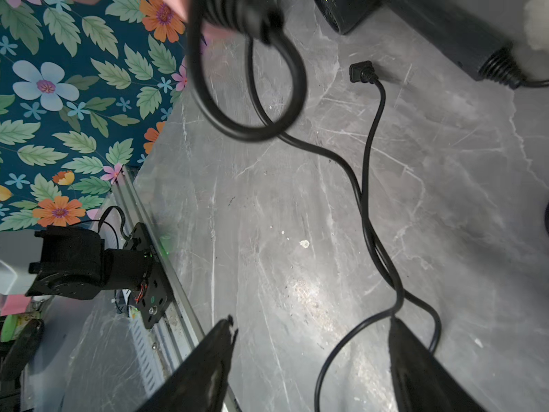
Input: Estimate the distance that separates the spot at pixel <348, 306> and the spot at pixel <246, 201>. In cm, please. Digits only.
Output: 19.9
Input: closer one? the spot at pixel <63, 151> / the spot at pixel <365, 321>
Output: spot at pixel <365, 321>
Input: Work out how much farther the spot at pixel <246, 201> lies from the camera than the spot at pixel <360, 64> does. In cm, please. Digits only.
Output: 8.1
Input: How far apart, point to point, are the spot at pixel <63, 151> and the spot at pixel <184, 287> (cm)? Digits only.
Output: 44.8
